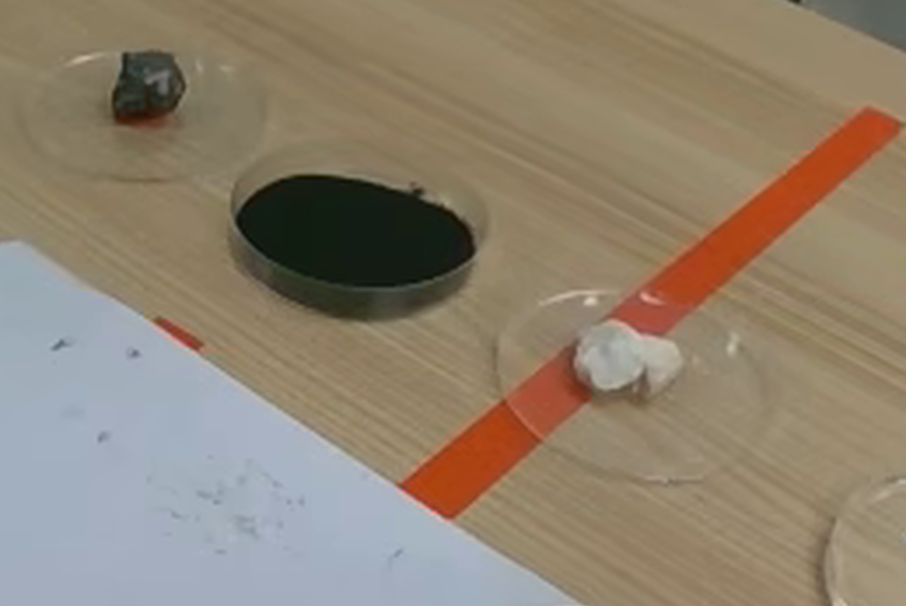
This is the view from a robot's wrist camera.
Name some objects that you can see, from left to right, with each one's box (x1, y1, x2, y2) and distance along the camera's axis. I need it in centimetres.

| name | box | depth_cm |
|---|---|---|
| clear petri dish | [24, 42, 266, 182] | 52.2 |
| petri dish with black powder | [231, 147, 486, 319] | 47.6 |
| orange tape strip | [402, 109, 903, 518] | 42.1 |
| clear petri dish | [497, 291, 773, 483] | 44.9 |
| white rock | [574, 319, 686, 399] | 43.6 |

